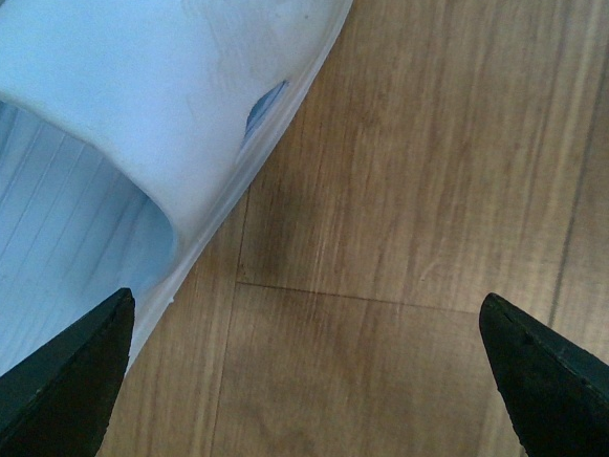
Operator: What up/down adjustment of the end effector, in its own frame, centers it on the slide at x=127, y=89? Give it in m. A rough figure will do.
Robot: Shift 0.04 meters up.
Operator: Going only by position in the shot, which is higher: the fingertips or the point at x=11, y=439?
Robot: The fingertips are higher in the shot.
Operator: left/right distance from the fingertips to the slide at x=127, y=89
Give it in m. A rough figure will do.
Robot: 0.04 meters left, approximately.
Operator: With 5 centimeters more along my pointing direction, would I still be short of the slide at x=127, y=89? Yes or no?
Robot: no
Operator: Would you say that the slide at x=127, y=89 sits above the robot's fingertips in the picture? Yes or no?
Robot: Yes.
